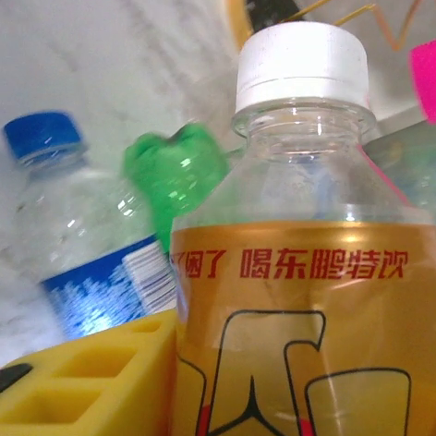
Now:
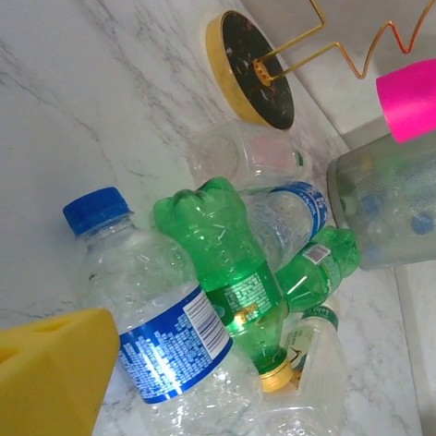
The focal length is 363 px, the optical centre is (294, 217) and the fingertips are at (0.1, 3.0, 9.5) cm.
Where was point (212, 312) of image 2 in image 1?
[164, 268]
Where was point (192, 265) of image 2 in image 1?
[149, 214]
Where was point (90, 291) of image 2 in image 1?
[21, 225]
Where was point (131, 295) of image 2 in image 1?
[64, 234]
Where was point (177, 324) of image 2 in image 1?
[113, 275]
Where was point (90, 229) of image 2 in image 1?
[29, 154]
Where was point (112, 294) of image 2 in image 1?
[42, 230]
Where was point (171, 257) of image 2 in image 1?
[120, 199]
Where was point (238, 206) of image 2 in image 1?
[219, 159]
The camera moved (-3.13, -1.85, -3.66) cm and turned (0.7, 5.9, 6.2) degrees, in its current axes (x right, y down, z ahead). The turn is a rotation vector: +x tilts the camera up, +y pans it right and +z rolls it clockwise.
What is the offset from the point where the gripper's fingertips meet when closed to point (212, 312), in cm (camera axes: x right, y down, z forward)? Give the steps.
Same point in image 1: (164, 268)
Lens distortion: small
Without the rotation = (164, 268) rotated by (-0.7, -5.9, -6.2) degrees = (127, 291)
Shift in x = 127 - 212 = -85 px
Pixels from centre = 127 - 294 = -167 px
Depth = (focal length * move right - pixels from centre * move ahead) / shift = (363 * (-3.13) - (-167) * (-3.66)) / (-85) = (-1136.19 - 611.22) / (-85) = -1747.41 / (-85) = 20.6 cm
Right of the camera = (x - centre x) * depth / focal length = (212 - 294) * 20.6 / 363 = -4.7 cm
Down from the camera = (y - centre y) * depth / focal length = (312 - 217) * 20.6 / 363 = 5.4 cm
Offset = (right, down, depth) - fingertips = (-4.7, 5.4, 20.6) - (0.1, 3.0, 9.5) = (-4.8, 2.4, 11.1) cm
Would closing now pinch that exact spot? no
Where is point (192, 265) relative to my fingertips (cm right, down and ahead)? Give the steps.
Same point in image 1: (149, 214)
Lens distortion: small
Without the rotation = (149, 214) rotated by (-0.7, -5.9, -6.2) degrees = (104, 237)
Shift in x = 104 - 192 = -88 px
Pixels from centre = 104 - 294 = -190 px
Depth = (focal length * move right - pixels from centre * move ahead) / shift = (363 * (-3.13) - (-190) * (-3.66)) / (-88) = (-1136.19 - 695.4) / (-88) = -1831.59 / (-88) = 20.8 cm
Right of the camera = (x - centre x) * depth / focal length = (192 - 294) * 20.8 / 363 = -5.8 cm
Down from the camera = (y - centre y) * depth / focal length = (265 - 217) * 20.8 / 363 = 2.8 cm
Offset = (right, down, depth) - fingertips = (-5.8, 2.8, 20.8) - (0.1, 3.0, 9.5) = (-5.9, -0.2, 11.3) cm
Would closing now pinch that exact spot? no
